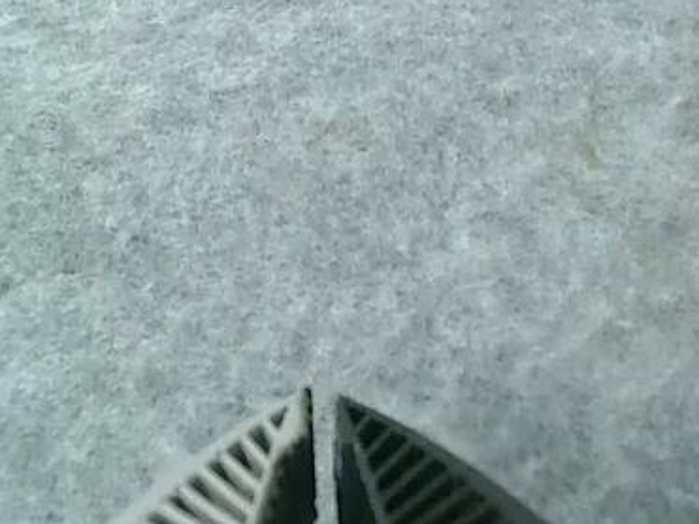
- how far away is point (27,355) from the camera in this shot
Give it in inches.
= 7.2
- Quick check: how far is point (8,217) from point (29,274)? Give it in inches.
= 0.6
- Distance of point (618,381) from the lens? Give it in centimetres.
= 15.6
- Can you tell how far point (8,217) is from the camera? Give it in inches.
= 7.7
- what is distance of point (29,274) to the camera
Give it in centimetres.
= 19.0
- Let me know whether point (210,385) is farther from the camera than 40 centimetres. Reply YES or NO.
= NO
